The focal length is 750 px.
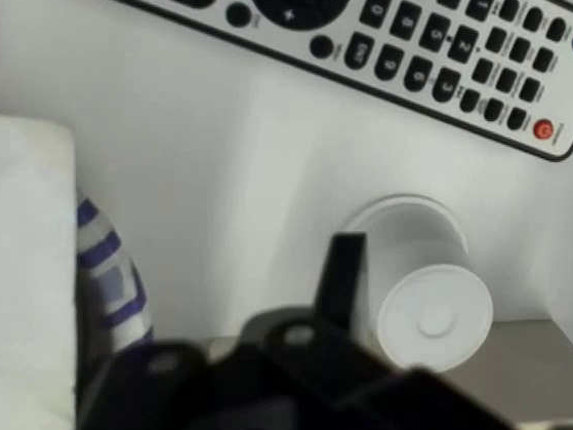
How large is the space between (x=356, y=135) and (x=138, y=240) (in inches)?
3.15

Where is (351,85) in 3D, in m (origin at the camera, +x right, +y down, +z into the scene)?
(0.020, -0.040, 0.231)

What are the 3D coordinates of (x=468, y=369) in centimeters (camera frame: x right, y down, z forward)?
(6.5, 5.6, 26.6)

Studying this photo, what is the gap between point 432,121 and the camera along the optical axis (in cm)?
25.4

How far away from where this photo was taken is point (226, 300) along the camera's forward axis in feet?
0.904

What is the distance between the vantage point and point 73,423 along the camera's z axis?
0.725 feet

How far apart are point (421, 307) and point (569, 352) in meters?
0.078

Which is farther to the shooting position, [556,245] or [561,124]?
[556,245]

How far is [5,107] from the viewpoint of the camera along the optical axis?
244 mm

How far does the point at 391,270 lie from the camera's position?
24.2cm

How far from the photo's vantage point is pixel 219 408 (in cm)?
11.5

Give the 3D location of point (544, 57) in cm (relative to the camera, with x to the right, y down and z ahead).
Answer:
(8.1, -5.0, 22.7)

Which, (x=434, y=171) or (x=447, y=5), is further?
(x=434, y=171)

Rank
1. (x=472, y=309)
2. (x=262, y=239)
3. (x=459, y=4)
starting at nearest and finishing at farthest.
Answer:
1. (x=459, y=4)
2. (x=472, y=309)
3. (x=262, y=239)

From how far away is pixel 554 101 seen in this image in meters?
0.233

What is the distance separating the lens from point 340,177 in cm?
26.0

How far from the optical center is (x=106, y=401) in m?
0.106

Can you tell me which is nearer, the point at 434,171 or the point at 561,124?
the point at 561,124

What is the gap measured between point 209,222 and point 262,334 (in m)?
0.146

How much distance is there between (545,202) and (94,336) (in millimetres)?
159

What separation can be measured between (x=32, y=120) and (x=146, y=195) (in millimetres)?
68

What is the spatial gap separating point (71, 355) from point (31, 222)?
0.125 ft

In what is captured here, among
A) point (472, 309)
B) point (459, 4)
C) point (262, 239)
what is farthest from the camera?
point (262, 239)
